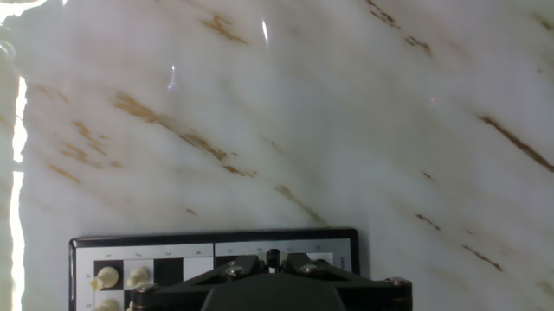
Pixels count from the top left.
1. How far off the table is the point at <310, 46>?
0.0 centimeters
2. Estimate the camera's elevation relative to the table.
31.7 centimeters
